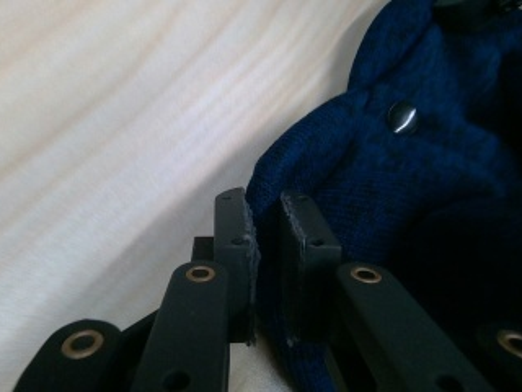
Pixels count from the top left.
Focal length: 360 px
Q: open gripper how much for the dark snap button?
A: Somewhere near 0.4in.
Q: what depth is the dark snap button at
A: The depth is 5.2in.
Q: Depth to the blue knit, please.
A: Looks like 4.8in.
